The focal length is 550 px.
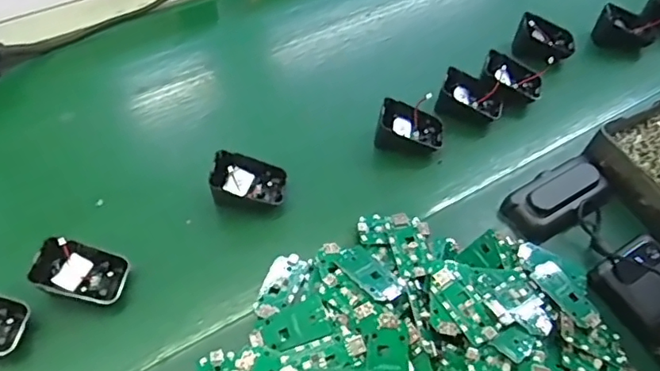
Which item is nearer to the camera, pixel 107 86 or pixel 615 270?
pixel 615 270

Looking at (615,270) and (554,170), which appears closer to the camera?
(615,270)

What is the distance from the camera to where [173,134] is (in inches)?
21.90

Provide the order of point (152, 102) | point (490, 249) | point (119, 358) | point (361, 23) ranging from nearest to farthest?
point (119, 358)
point (490, 249)
point (152, 102)
point (361, 23)

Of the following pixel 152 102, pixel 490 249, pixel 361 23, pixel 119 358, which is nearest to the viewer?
pixel 119 358

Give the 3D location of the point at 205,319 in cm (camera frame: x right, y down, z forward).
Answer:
(-10.3, 11.0, 45.4)

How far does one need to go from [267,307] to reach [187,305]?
0.238 ft

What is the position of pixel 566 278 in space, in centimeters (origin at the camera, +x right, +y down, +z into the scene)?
(20.6, 8.1, 48.0)

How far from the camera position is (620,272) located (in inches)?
18.87

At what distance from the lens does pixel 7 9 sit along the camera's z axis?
2.181 feet

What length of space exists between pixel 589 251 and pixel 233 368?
1.111 ft

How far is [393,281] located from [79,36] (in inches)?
18.00

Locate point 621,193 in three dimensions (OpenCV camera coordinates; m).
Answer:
(0.287, 0.008, 0.543)

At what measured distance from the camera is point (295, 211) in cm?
53.1

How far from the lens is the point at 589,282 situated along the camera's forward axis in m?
0.489

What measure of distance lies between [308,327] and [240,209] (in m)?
0.146

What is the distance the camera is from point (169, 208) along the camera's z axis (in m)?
0.514

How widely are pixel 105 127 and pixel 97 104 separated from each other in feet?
0.115

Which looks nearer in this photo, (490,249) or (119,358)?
(119,358)

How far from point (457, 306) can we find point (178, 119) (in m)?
0.332

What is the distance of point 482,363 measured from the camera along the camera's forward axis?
0.421m

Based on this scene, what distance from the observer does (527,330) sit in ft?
1.438

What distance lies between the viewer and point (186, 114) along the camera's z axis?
57.7cm
